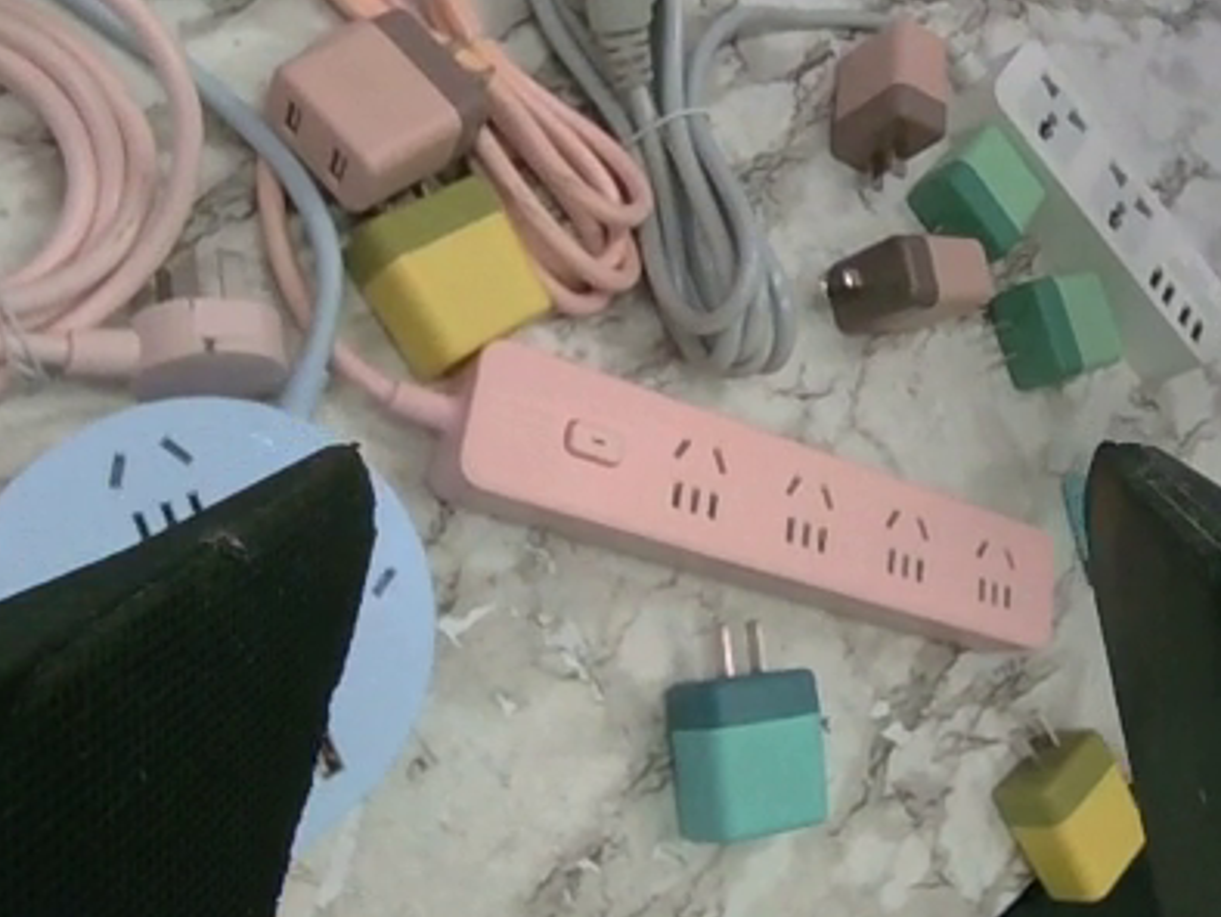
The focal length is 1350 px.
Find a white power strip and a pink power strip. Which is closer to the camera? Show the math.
White power strip: at (1104, 233), depth: about 56.0 cm
Pink power strip: at (584, 456), depth: about 37.8 cm
Depths: 37.8 < 56.0
Answer: pink power strip
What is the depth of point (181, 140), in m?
0.321
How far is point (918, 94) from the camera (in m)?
0.495
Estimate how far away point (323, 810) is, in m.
0.308
